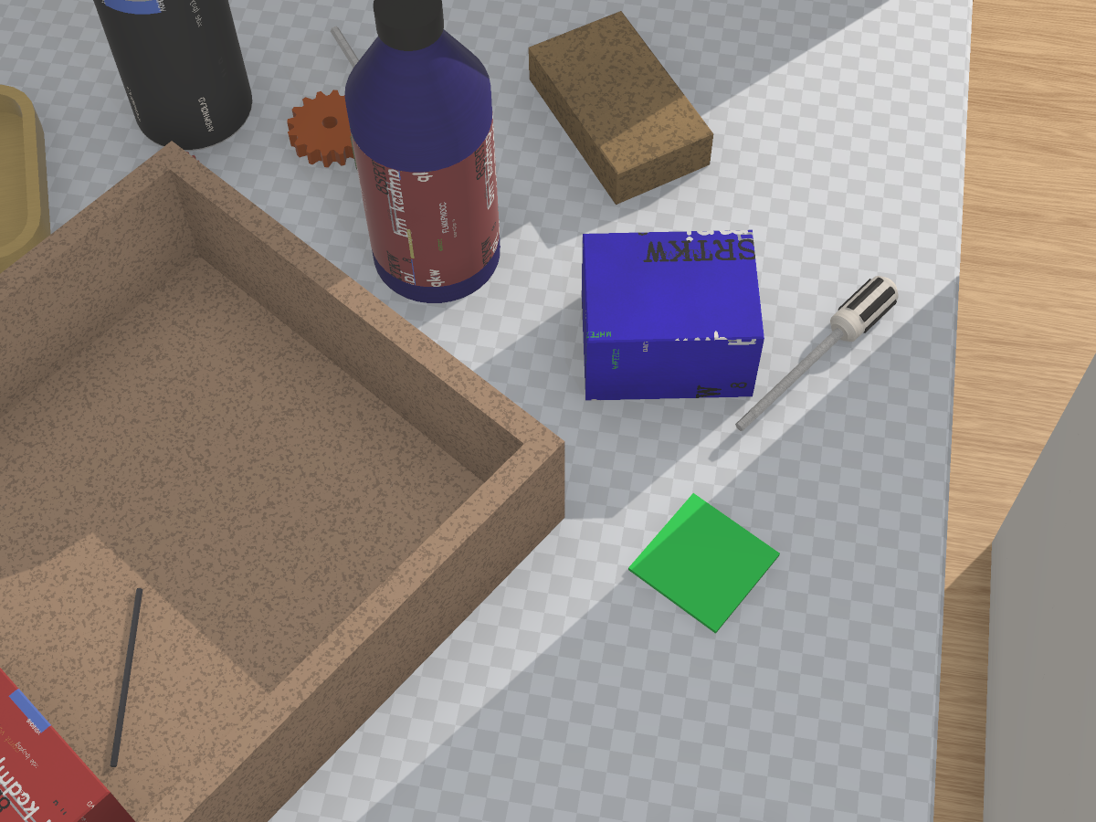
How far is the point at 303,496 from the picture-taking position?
0.753 metres

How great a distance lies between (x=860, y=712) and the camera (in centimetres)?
69.9

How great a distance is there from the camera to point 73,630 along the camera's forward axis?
71.9 centimetres

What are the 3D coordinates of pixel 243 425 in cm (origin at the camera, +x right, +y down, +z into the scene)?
(-15.2, 0.7, 77.4)

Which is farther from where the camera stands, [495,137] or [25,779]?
[495,137]

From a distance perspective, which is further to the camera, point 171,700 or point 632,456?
point 632,456

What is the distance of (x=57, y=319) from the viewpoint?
0.766m

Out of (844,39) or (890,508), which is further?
(844,39)

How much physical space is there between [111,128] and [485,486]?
354mm

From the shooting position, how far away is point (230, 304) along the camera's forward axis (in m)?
0.811

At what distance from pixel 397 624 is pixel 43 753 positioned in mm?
150

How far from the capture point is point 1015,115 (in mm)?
1948

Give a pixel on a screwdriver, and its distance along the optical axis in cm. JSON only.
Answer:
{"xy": [842, 328], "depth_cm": 78.7}

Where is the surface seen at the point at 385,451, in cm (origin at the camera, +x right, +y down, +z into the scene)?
(-8.0, 2.0, 76.6)

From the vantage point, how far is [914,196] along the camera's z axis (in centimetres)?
84.6

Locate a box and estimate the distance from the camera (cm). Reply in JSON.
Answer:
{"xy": [670, 315], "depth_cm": 74.2}

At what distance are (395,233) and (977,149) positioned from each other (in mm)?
1325

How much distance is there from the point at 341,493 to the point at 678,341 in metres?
0.179

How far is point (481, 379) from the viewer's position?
702 mm
